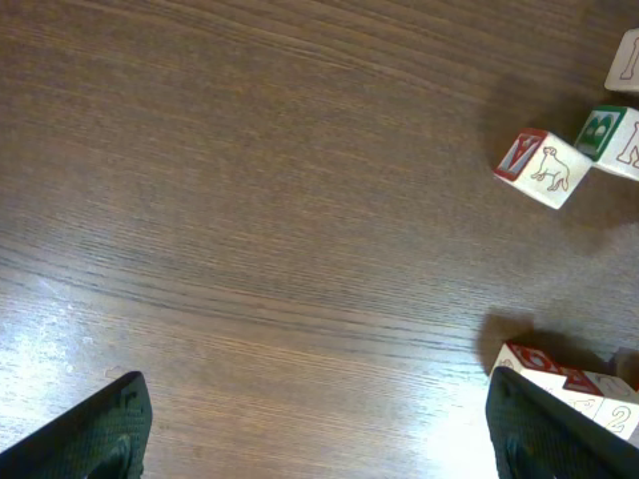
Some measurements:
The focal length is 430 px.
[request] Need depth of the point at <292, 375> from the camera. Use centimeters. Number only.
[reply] 29.2
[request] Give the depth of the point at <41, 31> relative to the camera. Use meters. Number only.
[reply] 0.221
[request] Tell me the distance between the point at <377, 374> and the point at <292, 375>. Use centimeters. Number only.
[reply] 5.8
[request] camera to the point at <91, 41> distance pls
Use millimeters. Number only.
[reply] 223
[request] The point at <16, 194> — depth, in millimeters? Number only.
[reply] 248
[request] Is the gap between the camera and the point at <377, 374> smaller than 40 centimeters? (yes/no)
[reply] Yes
